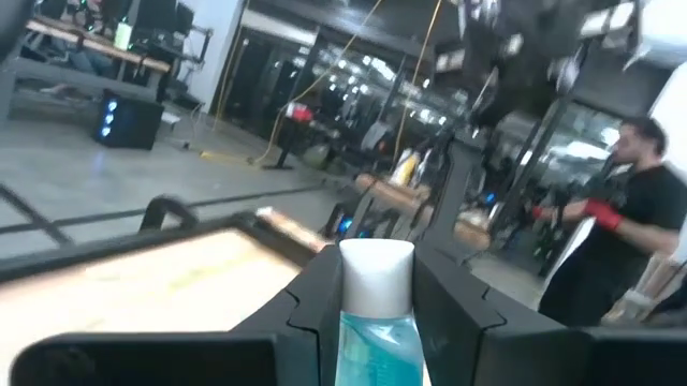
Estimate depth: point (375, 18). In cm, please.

436.0 cm

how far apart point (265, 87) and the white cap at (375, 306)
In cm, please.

517.3 cm

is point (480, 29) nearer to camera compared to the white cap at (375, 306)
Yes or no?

No

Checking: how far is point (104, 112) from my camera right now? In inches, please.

119.7 in

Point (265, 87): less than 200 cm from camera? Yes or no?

No

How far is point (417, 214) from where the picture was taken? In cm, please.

178.7 cm

